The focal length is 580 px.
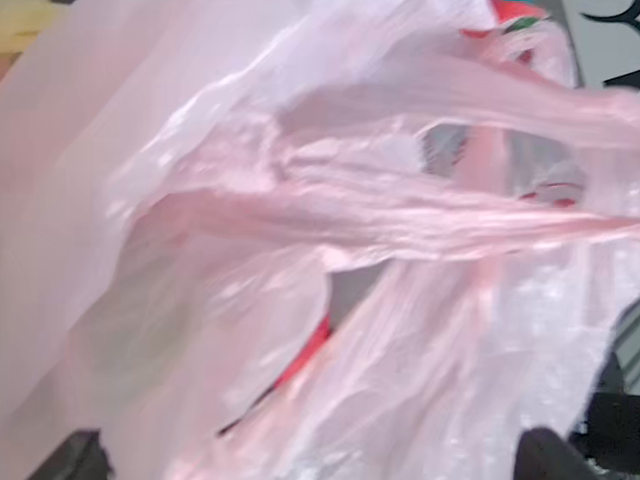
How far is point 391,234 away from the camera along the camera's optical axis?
0.14 m

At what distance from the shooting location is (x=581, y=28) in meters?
0.79

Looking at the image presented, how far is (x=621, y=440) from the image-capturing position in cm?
54.6

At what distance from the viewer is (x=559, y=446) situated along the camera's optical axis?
9.4 centimetres

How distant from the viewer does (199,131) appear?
120mm

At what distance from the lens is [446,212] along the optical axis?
14.1 centimetres

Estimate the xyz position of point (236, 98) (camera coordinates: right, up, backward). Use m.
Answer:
(-0.018, 0.030, -0.123)

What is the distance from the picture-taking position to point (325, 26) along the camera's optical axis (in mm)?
132

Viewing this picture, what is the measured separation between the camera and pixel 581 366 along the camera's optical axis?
0.647 ft

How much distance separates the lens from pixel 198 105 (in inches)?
4.61
